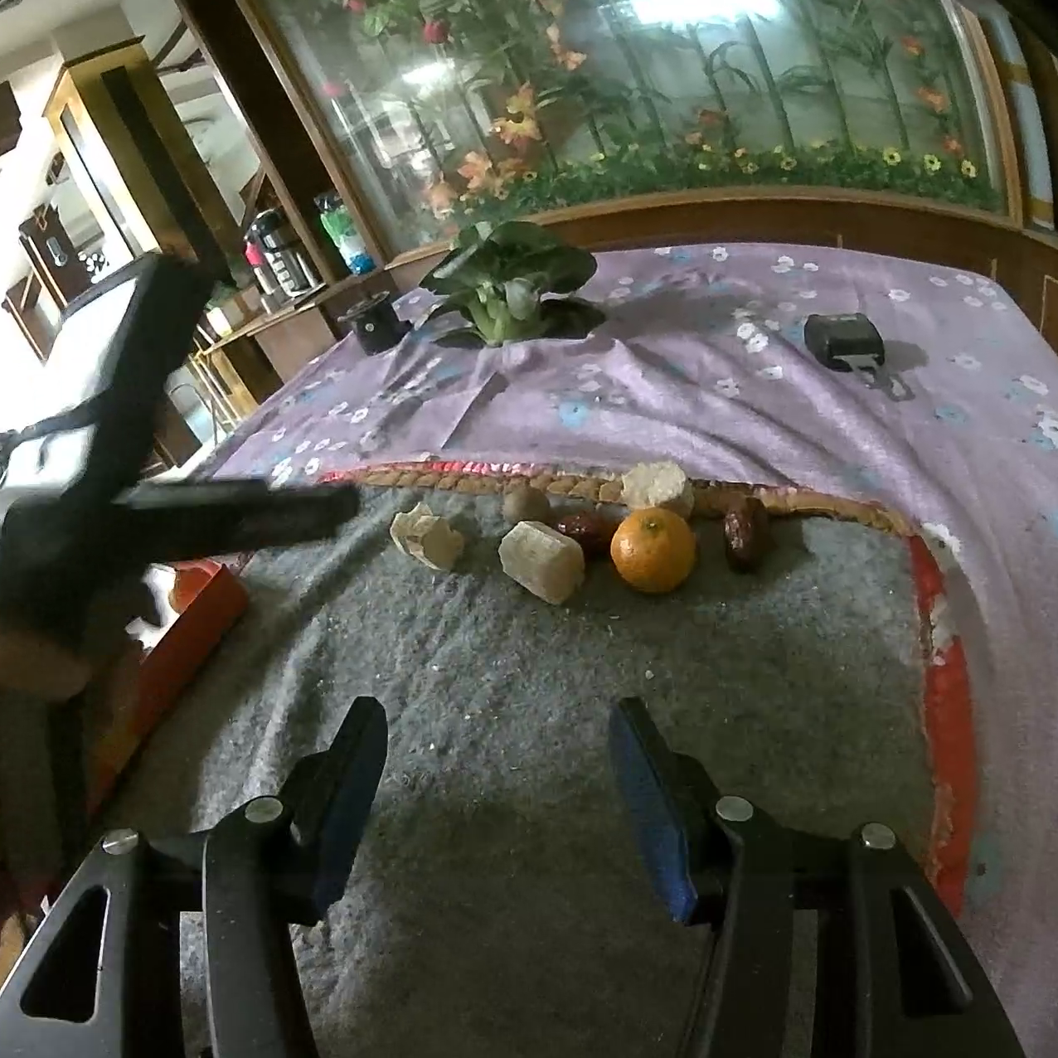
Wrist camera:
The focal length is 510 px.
Is the orange fruit @ <652, 547> narrower than 6 centimeters or not?

yep

Tell me the move, in the camera's own directions (left/right, up/down, forward/back), that brings the leafy green vegetable @ <496, 278> to where the orange fruit @ <652, 547> is. I need it in cm.

right by 5.5 centimeters, down by 24.1 centimeters, back by 19.3 centimeters

